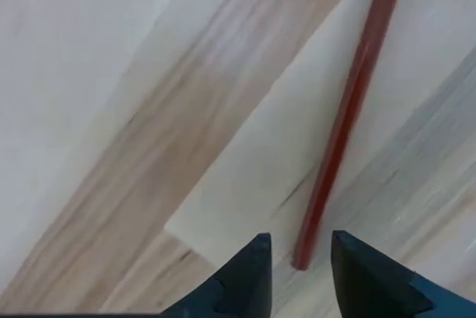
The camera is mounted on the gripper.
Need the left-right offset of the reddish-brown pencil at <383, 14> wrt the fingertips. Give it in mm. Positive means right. 28
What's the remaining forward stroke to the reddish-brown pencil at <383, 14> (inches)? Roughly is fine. 1
